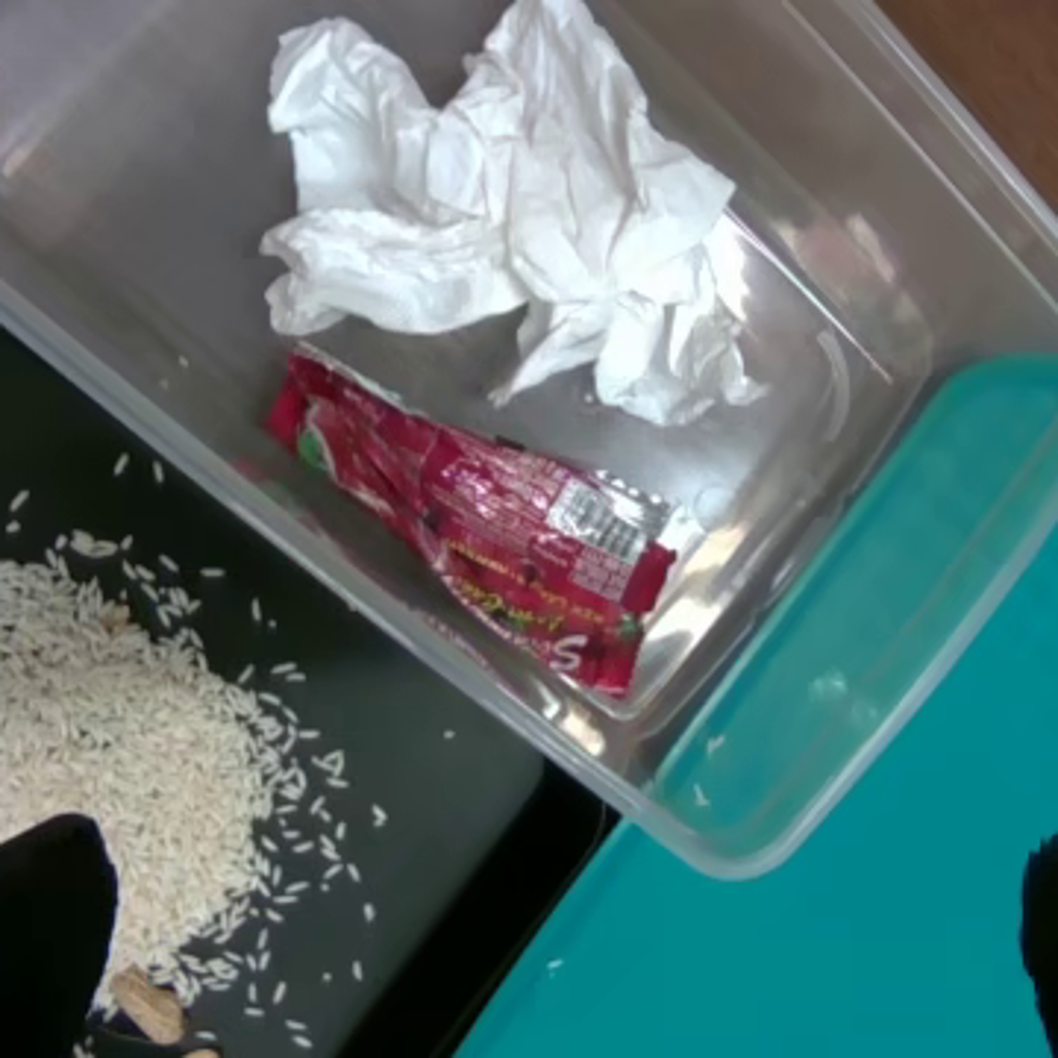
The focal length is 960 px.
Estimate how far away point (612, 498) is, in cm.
31.3
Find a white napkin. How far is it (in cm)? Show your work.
Location: (495, 204)
Opposite edges: (301, 213), (721, 213)
Apparent size = 721 - 301 = 420 px
Physical size ≈ 11.9 cm
Distance = focal length * physical size / apparent size = 960 * 11.9 / 420 = 27.2 cm
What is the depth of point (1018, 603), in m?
0.366
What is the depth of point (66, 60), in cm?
27.8
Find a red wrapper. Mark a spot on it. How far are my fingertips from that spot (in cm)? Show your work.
Where the fingertips would meet: pixel (565, 871), depth ≈ 9.5 cm
Red wrapper: pixel (533, 539), depth ≈ 30.5 cm
Ahead = object depth - fingertip depth = 30.5 - 9.5 = 21.0 cm
Right of the fingertips ≈ -1.2 cm
Down from the fingertips ≈ -3.2 cm
Distance = sqrt(ahead^2 + right^2 + down^2) = sqrt(21.0^2 + (-1.2)^2 + (-3.2)^2) = 21.3 cm
